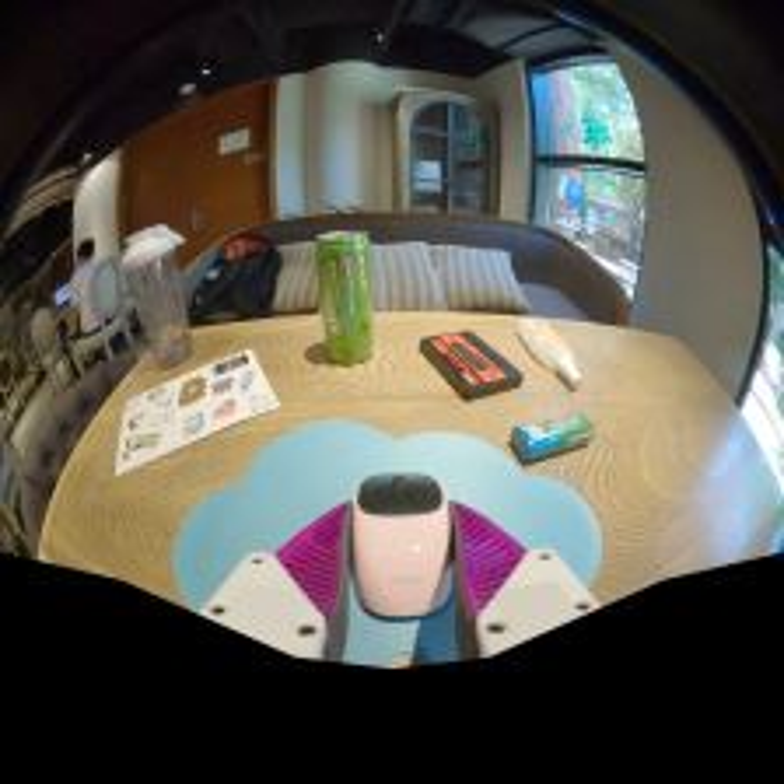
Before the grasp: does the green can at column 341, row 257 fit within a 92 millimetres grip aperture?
yes
